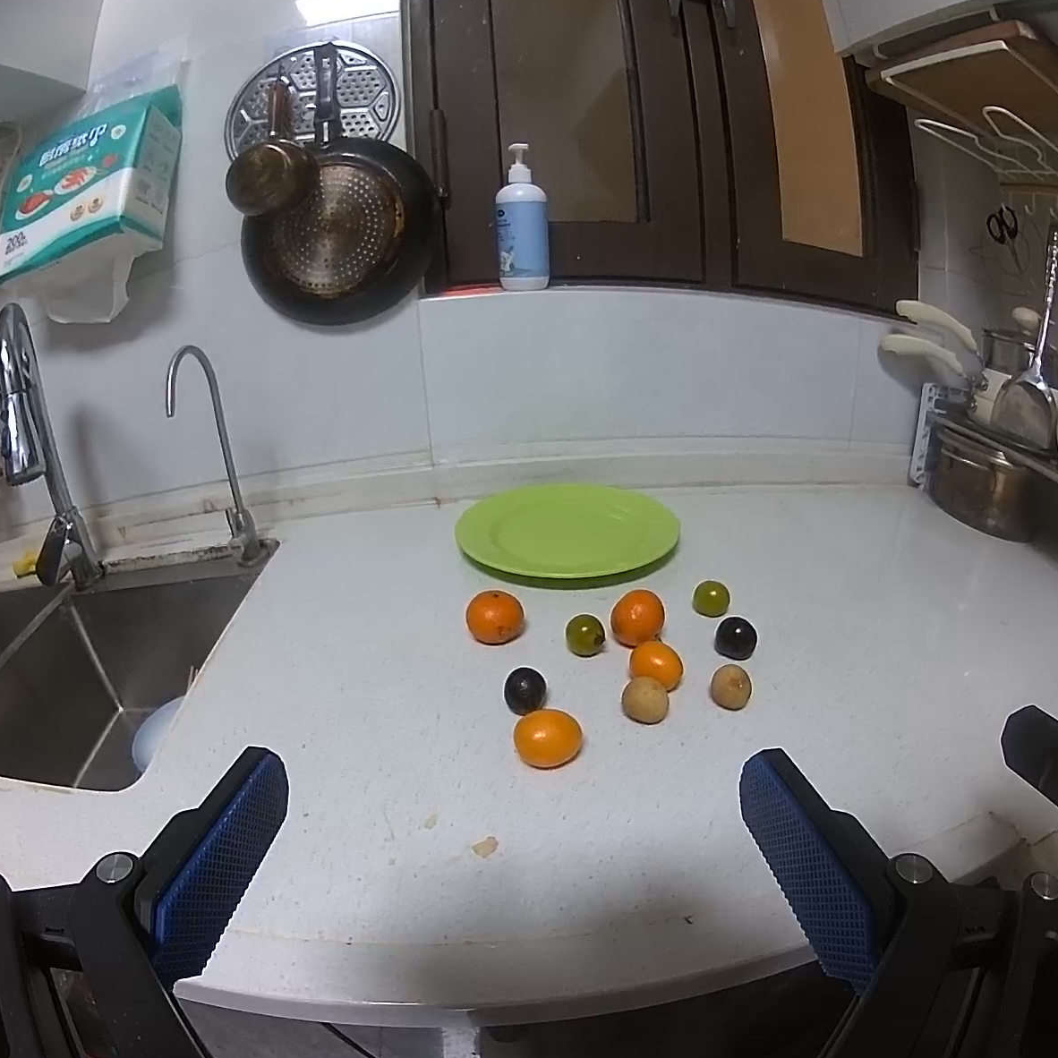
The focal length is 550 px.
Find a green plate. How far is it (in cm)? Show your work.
Location: (537, 532)
Edges: (456, 532), (678, 532)
Size in the image = 678 - 456 = 222 px
Real size ~ 21.9 cm
Distance = focal length * real size / size in the image = 550 * 21.9 / 222 = 54.3 cm
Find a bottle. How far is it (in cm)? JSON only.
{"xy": [522, 212], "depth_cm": 51.2}
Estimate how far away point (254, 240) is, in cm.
46.3
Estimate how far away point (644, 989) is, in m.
0.184
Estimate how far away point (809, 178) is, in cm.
53.6
